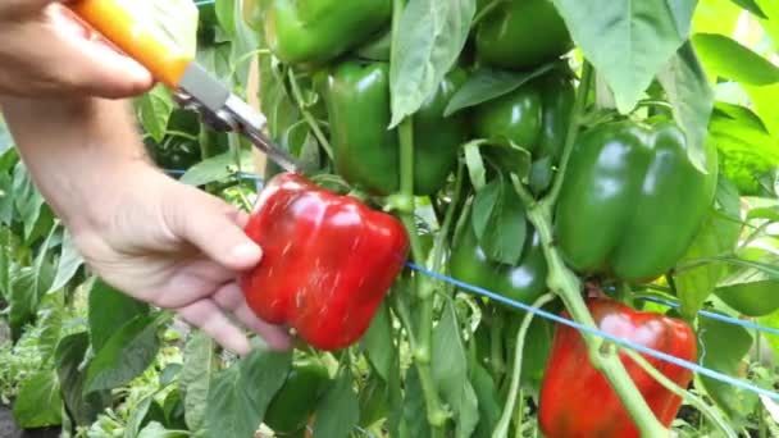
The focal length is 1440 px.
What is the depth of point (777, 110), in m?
0.81
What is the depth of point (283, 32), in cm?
78.2
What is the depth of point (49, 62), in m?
0.70
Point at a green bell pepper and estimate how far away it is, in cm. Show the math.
Pixel: (632, 200)
Endpoints: (579, 272), (680, 129)
Span in pixels = √((680 - 579)² + (272 - 129)²) = 175 px
Actual span ≈ 9.1 cm
Distance = focal length × actual span / span in pixels = 1440 × 9.1 / 175 = 74.9 cm
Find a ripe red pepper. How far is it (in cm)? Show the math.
Pixel: (320, 261)
Endpoints: (274, 177), (360, 336)
Span in pixels = √((360 - 274)² + (336 - 177)²) = 181 px
Actual span ≈ 9.9 cm
Distance = focal length × actual span / span in pixels = 1440 × 9.9 / 181 = 78.8 cm
